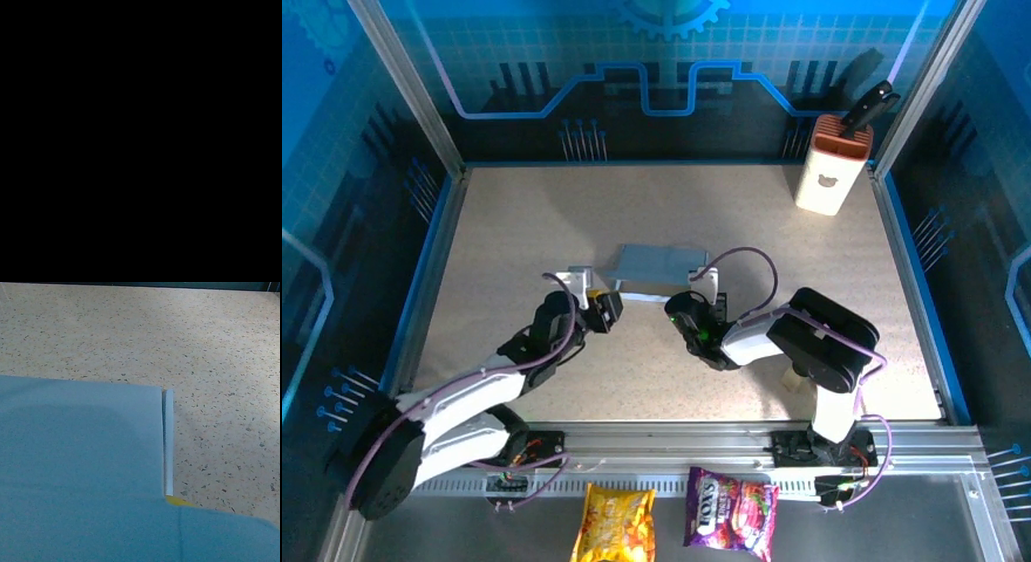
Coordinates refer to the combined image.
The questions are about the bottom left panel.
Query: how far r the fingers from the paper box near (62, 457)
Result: About 8.7cm
